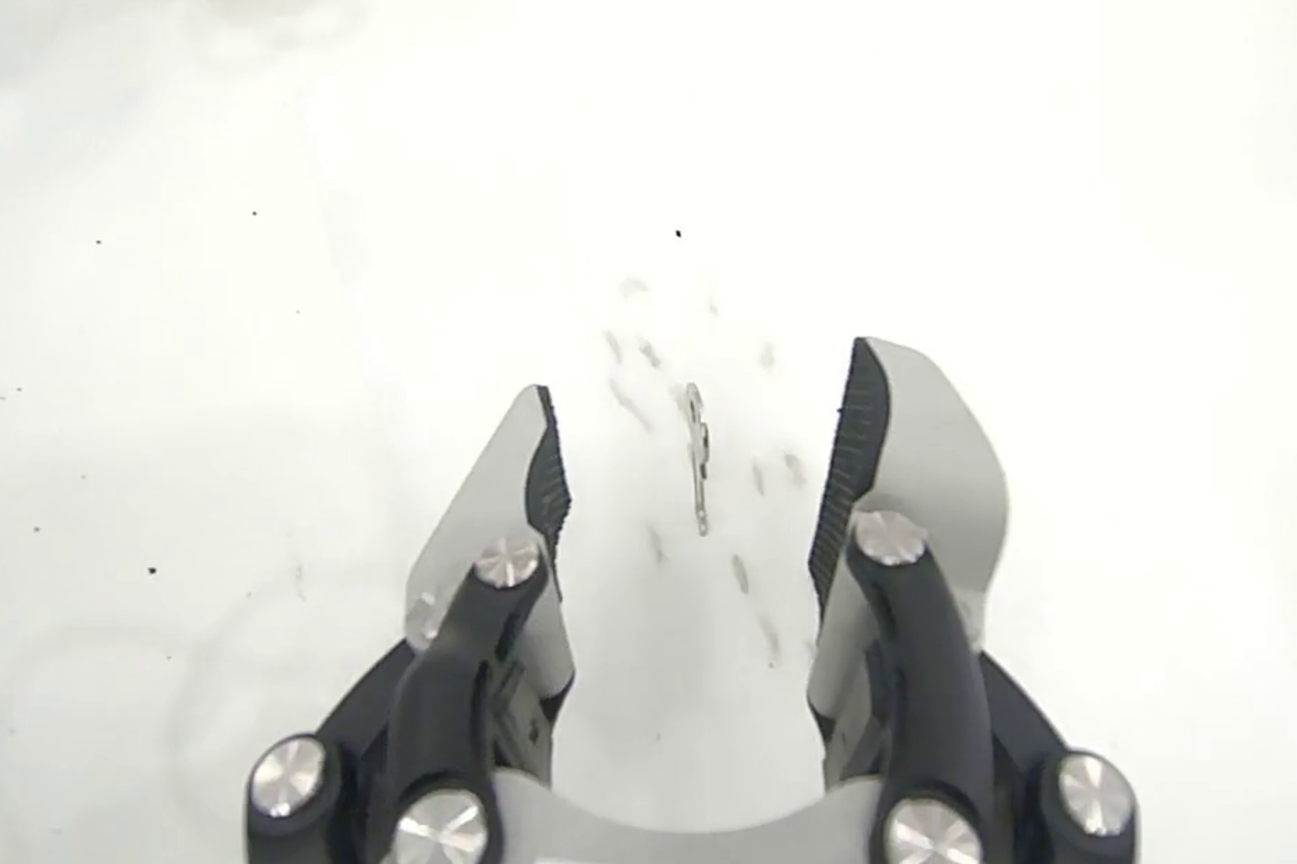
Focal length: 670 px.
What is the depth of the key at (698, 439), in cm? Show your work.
Real size ~ 3.8 cm
Opposite edges: (693, 383), (707, 533)
Apparent size = sqrt((707 - 693)**2 + (533 - 383)**2) = 151 px
Distance from the camera = focal length * real size / apparent size = 670 * 3.8 / 151 = 16.9 cm
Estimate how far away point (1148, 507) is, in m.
0.160
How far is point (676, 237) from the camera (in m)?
0.182
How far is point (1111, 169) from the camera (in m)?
0.184
